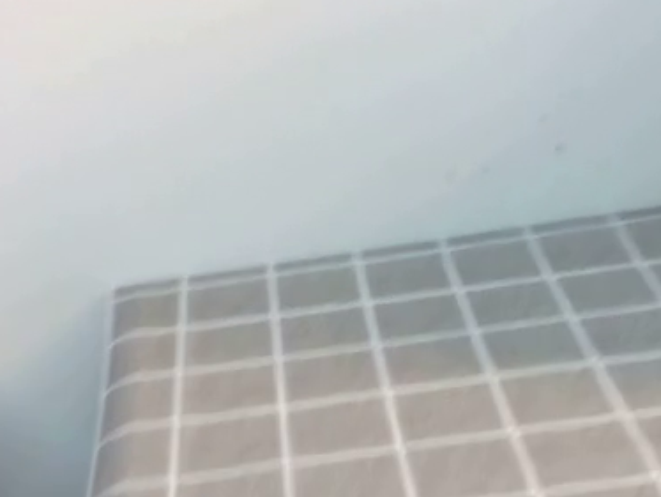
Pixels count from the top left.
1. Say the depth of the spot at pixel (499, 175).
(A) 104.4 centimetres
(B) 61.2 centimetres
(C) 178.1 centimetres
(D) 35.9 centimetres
B
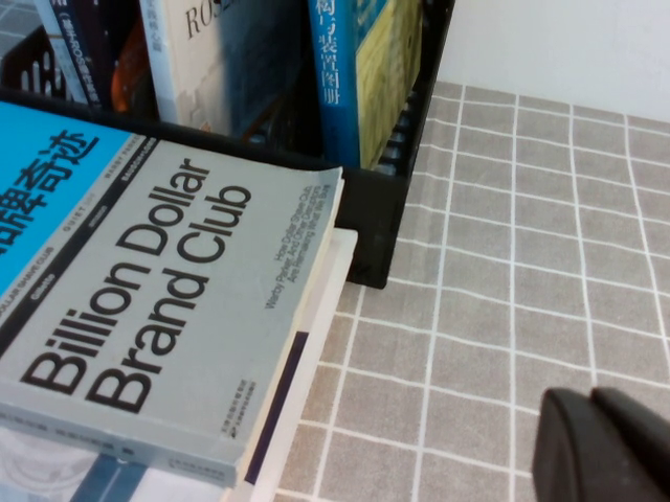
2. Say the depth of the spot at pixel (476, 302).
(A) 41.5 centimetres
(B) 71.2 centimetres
A
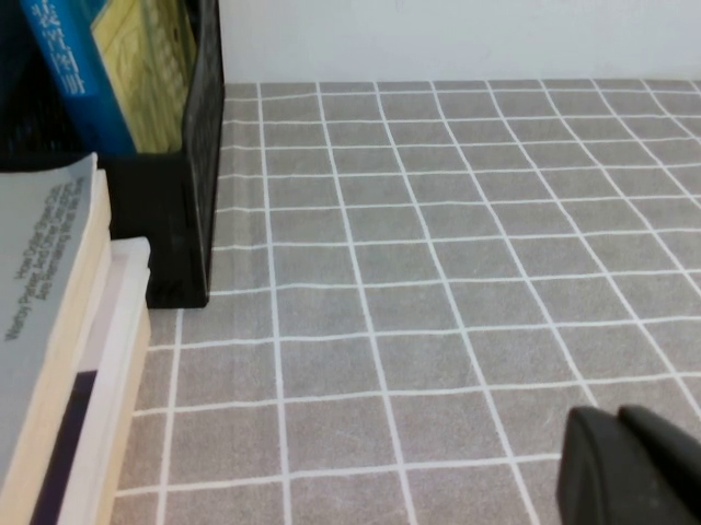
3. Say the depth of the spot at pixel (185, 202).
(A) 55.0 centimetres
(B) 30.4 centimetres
B
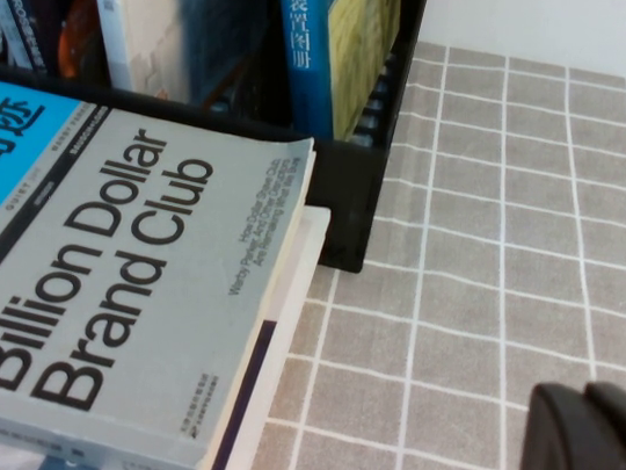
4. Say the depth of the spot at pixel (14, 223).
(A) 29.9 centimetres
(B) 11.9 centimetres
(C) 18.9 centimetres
A
